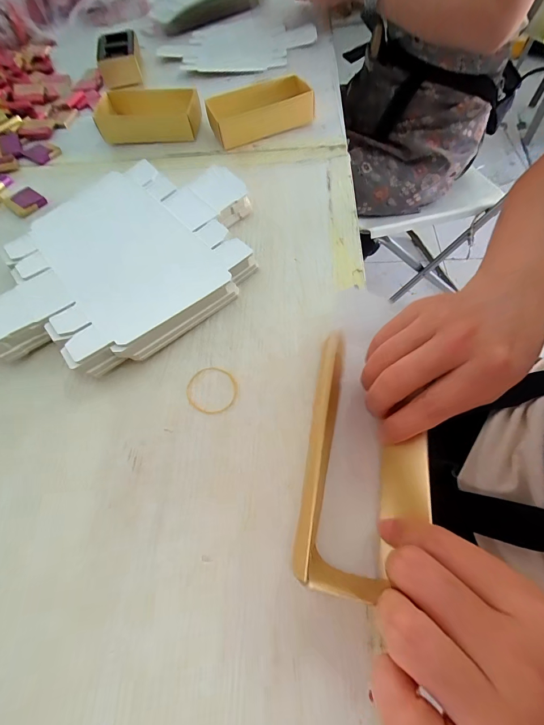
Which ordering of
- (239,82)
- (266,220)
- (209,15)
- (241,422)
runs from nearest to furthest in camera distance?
(241,422), (266,220), (239,82), (209,15)

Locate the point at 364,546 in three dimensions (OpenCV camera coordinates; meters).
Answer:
(0.052, 0.104, 0.186)

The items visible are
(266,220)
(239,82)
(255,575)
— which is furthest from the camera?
(239,82)

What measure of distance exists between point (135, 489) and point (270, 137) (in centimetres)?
38.9

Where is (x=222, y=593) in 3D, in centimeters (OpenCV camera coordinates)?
(-2.7, 12.5, 17.7)

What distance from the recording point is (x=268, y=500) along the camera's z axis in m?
0.20

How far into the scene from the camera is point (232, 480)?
205 mm

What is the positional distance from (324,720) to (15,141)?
0.63 m

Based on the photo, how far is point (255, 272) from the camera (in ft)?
0.93

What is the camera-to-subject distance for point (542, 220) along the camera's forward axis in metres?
0.23

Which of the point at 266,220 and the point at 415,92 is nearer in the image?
the point at 266,220

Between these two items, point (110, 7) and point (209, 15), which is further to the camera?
point (110, 7)

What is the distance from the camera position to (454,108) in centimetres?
62.3

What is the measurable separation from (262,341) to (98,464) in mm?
141

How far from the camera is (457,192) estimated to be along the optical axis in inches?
28.47

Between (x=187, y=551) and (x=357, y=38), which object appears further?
(x=357, y=38)

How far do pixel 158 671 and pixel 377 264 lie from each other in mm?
1220

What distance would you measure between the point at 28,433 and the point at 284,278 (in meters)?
0.23

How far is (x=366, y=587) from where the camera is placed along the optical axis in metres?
0.15

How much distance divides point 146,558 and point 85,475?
0.07 m

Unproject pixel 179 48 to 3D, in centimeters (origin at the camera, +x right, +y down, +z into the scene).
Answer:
(-14.6, -49.9, 52.1)

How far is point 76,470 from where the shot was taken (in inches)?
8.54

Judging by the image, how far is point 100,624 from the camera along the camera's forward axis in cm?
17.7
